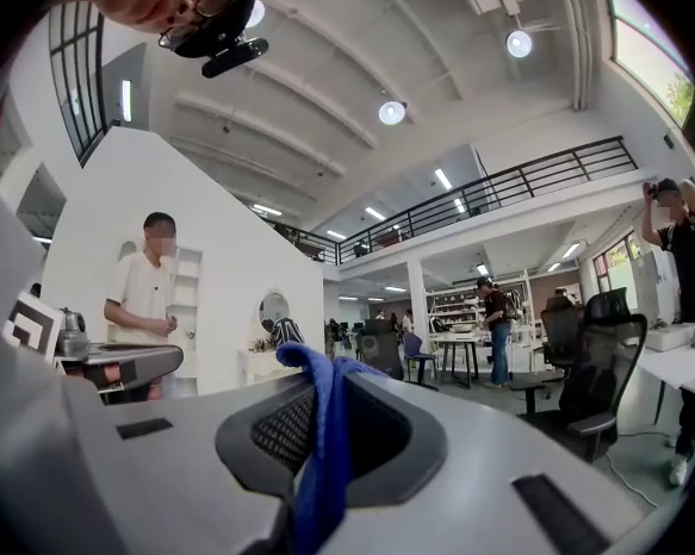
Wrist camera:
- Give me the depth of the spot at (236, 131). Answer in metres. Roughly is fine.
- Its depth is about 3.9 metres.
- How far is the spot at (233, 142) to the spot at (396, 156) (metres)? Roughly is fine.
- 5.0 metres
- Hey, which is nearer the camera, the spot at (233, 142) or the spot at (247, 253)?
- The spot at (247, 253) is the nearer one.
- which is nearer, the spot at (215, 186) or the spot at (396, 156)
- Looks like the spot at (215, 186).
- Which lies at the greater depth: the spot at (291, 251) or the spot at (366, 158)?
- That would be the spot at (366, 158).
